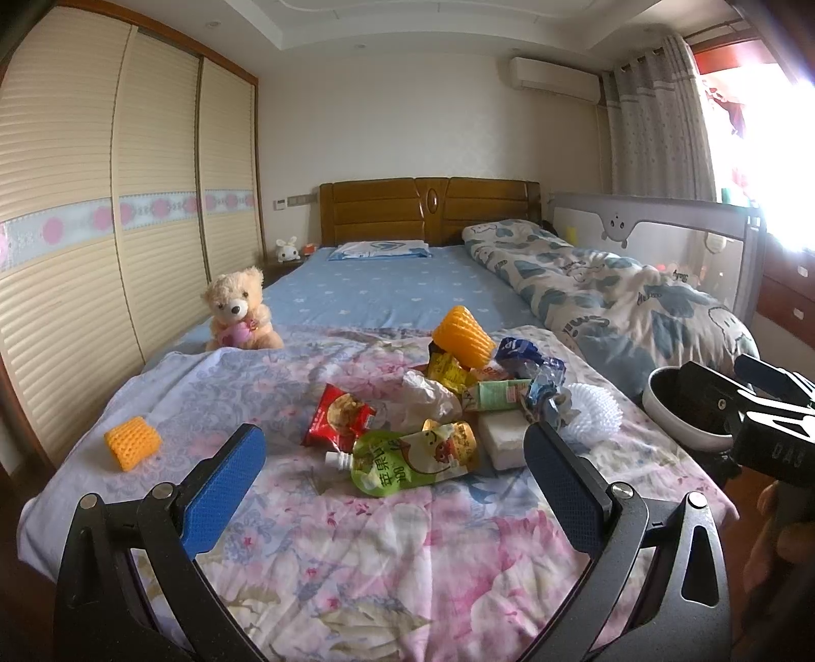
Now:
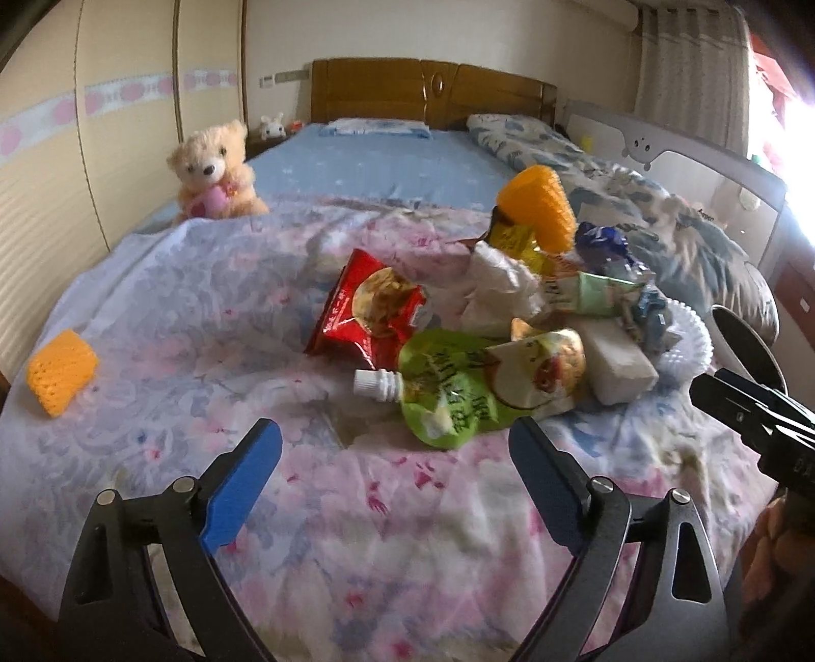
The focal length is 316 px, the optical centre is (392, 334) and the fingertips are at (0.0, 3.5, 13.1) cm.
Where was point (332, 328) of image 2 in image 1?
[315, 429]
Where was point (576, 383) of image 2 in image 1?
[469, 457]
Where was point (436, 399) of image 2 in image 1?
[370, 467]
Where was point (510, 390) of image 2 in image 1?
[418, 462]
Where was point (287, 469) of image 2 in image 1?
[284, 505]
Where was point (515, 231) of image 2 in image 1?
[443, 358]
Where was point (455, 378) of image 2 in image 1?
[382, 456]
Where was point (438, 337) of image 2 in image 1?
[377, 434]
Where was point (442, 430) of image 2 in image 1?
[373, 484]
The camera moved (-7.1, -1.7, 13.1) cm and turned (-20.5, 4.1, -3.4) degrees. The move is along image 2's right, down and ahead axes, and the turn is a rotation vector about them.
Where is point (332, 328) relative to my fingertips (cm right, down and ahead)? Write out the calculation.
In image 1: (315, 429)
Lens distortion: too large to triangulate
Depth ≈ 19.0 cm
Right of the camera = (x − centre x) × depth / focal length = (332 − 392) × 19.0 / 316 = -3.6 cm
Down from the camera = (y − centre y) × depth / focal length = (328 − 334) × 19.0 / 316 = -0.4 cm
From the fingertips = (right, down, depth) − fingertips = (-3.6, -0.4, 19.0) − (0.0, 3.5, 13.1) = (-3.6, -3.9, 5.9) cm
Would the fingertips close on that exact spot? no
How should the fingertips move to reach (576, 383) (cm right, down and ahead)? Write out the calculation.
In image 1: (469, 457)
Lens distortion: too large to triangulate
Depth ≈ 17.7 cm
Right of the camera ≈ 11.9 cm
Down from the camera ≈ 3.2 cm
From the fingertips = (right, down, depth) − fingertips = (11.9, 3.2, 17.7) − (0.0, 3.5, 13.1) = (11.9, -0.3, 4.6) cm
Would the fingertips close on that exact spot? no
